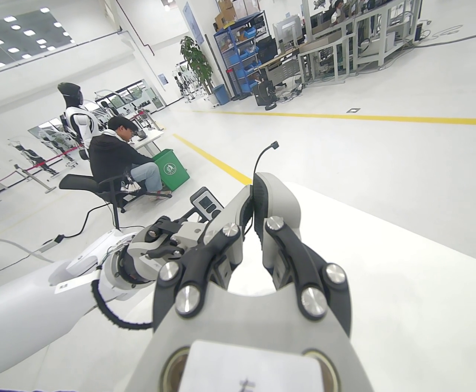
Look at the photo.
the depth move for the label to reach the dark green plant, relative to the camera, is farther
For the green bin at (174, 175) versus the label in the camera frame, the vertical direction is up.
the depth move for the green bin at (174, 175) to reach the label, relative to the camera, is closer
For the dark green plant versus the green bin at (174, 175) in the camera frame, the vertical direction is up.
